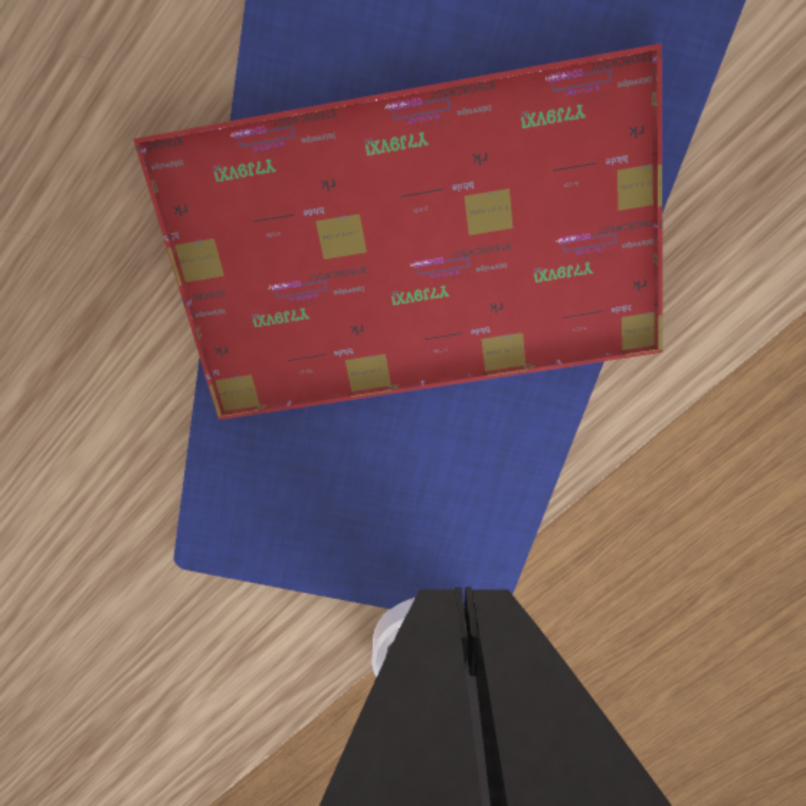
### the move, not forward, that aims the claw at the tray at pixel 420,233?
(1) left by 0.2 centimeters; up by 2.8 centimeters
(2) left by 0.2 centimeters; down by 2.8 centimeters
(1) left by 0.2 centimeters; up by 2.8 centimeters

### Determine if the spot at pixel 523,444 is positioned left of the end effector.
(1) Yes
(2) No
(2) No

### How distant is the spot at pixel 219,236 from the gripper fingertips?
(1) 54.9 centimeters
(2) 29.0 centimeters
(2) 29.0 centimeters

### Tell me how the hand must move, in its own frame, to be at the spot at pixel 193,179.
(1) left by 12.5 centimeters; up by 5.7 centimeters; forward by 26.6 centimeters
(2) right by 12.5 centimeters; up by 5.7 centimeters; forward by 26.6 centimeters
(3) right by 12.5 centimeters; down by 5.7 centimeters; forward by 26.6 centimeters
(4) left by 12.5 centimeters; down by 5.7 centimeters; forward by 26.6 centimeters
(1) left by 12.5 centimeters; up by 5.7 centimeters; forward by 26.6 centimeters

